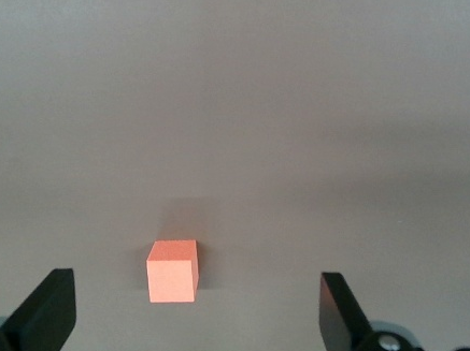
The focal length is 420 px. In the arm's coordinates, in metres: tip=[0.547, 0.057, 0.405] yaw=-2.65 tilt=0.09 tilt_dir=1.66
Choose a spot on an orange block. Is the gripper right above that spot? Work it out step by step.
Orange block: at (171, 271)
Where the gripper would land: (227, 114)
Offset right in the picture ≈ -0.076 m
Offset up in the picture ≈ -0.201 m
Picture right, in the arm's axes = (cos(yaw), sin(yaw)) = (cos(-2.65), sin(-2.65)) = (-0.882, -0.472)
Picture up, in the arm's axes = (-sin(yaw), cos(yaw)) = (0.472, -0.882)
Move = offset right × picture right + offset up × picture up = -0.076 × (-0.882, -0.472) + (-0.201) × (0.472, -0.882) = (-0.028, 0.213) m
New position = tip + move = (0.547, 0.057) + (-0.028, 0.213) = (0.519, 0.270) m
Length of the move = √((-0.028)² + 0.213²) = 0.215 m
Lined up (within 0.02 m)? 0.215 ≥ 0.02, so no
